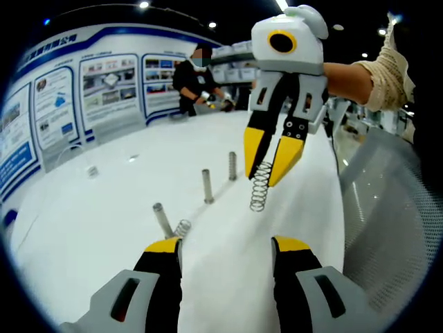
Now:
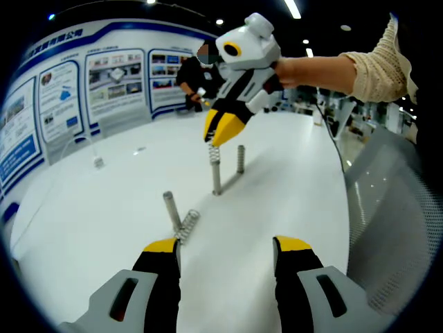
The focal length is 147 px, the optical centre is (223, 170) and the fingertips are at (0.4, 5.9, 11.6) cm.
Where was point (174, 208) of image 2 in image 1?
[165, 219]
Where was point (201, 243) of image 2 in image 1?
[193, 252]
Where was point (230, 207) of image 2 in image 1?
[223, 214]
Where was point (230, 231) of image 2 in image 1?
[222, 239]
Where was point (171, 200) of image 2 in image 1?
[161, 212]
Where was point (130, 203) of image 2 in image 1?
[123, 213]
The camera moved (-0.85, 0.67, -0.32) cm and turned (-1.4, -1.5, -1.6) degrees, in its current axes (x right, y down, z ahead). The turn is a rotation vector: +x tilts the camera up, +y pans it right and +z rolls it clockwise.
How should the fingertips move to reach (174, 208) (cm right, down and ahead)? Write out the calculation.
Same point in image 1: (165, 219)
Lens distortion: small
Corrected for the turn = (165, 219) rotated by (1.4, 1.5, 1.6) degrees = (169, 213)
Shift in x = 169 - 174 = -5 px, too small to triangulate
Estimated depth ≈ 15.7 cm
Right of the camera ≈ -5.6 cm
Down from the camera ≈ 4.4 cm
Offset = (right, down, depth) - fingertips = (-5.6, 4.4, 15.7) - (0.4, 5.9, 11.6) = (-6.0, -1.5, 4.1) cm
Would closing now pinch that exact spot? no
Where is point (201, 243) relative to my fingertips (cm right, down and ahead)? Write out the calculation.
Same point in image 1: (193, 252)
Lens distortion: too large to triangulate
Estimated depth ≈ 15.7 cm
Right of the camera ≈ -2.6 cm
Down from the camera ≈ 8.7 cm
Offset = (right, down, depth) - fingertips = (-2.6, 8.7, 15.7) - (0.4, 5.9, 11.6) = (-3.0, 2.8, 4.1) cm
Would closing now pinch that exact spot? no
